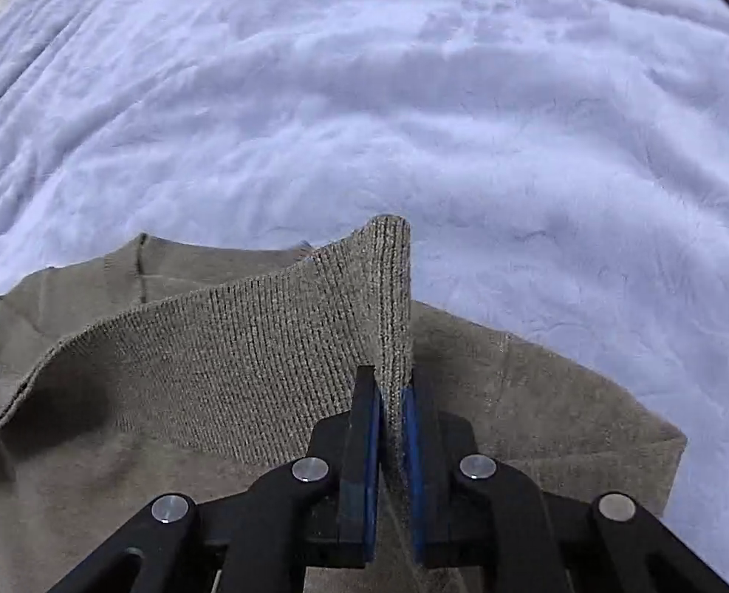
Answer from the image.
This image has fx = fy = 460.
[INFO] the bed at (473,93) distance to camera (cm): 23
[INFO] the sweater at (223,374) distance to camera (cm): 17
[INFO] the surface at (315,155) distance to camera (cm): 25
